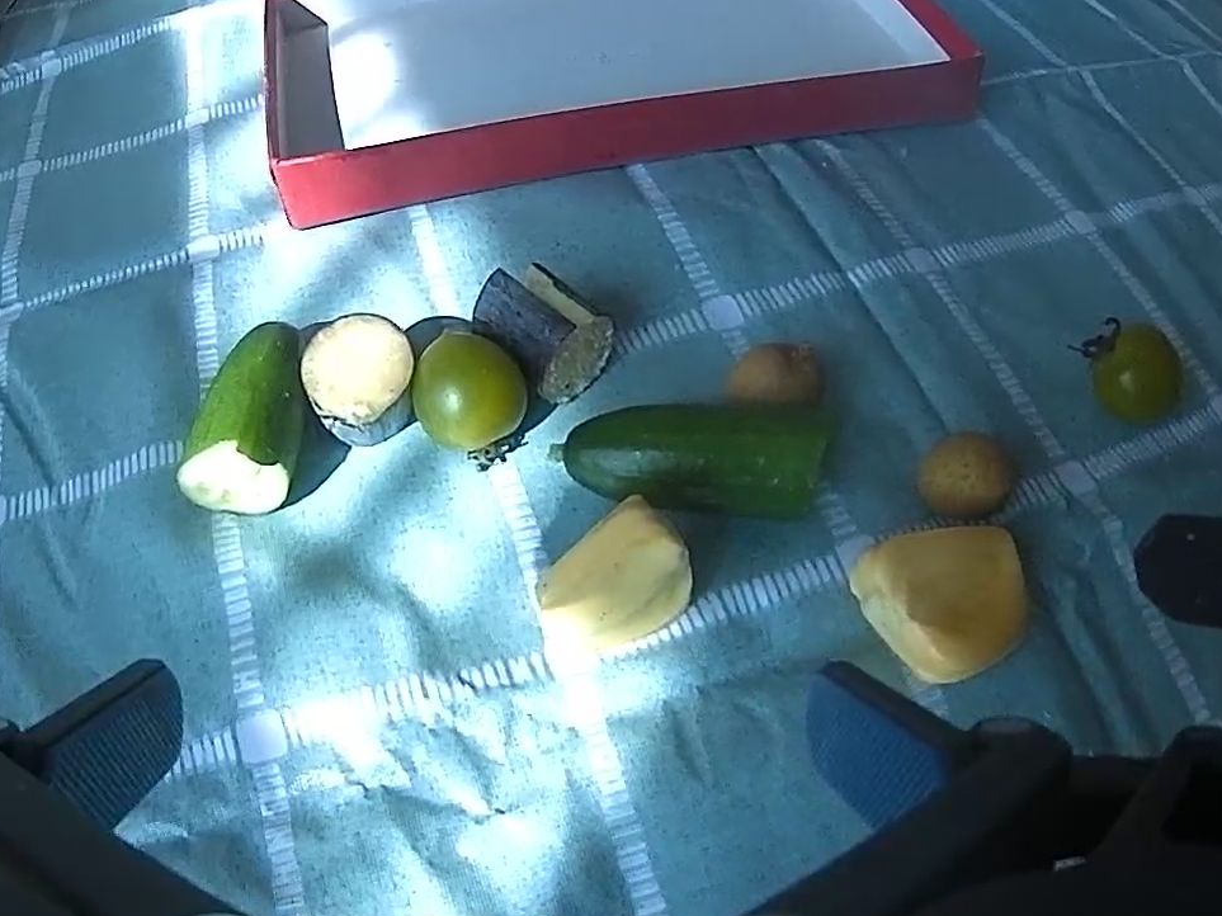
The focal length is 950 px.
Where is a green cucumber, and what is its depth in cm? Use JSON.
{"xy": [732, 461], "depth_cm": 25.8}
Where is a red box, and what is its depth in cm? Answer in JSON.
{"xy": [514, 53], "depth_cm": 43.1}
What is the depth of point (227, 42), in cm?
47.1
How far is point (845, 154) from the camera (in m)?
0.38
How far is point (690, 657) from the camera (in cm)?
25.1
